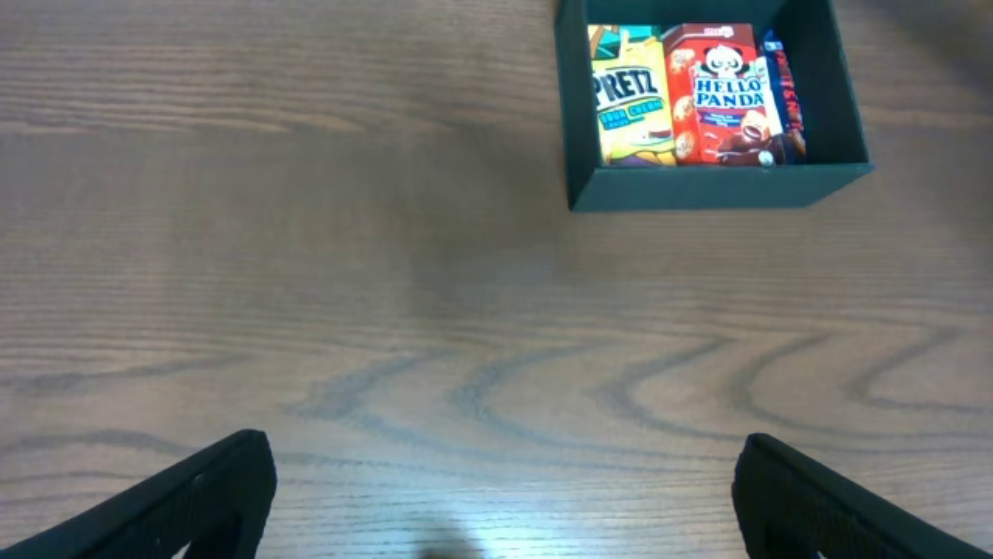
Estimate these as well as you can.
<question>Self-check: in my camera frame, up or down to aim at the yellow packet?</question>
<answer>Up</answer>
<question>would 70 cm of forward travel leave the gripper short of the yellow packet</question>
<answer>No</answer>
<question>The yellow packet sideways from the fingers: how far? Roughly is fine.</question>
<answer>Right 10 cm</answer>
